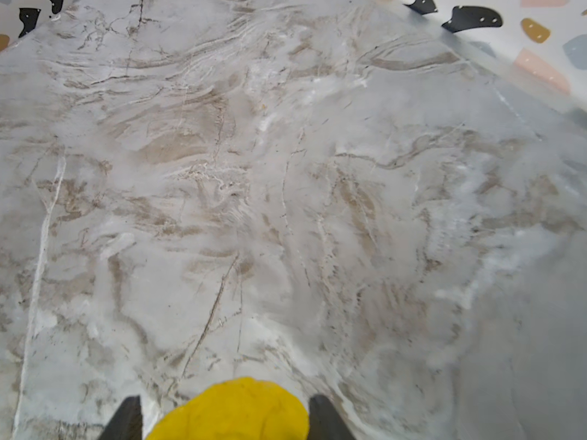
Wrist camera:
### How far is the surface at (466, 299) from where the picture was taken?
0.294 metres.

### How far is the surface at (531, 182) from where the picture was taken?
0.338 metres.

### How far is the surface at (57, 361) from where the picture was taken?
0.238 metres.

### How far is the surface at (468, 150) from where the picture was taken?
0.343 metres.

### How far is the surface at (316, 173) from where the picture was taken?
0.319 metres.

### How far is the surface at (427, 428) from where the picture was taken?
0.259 metres.

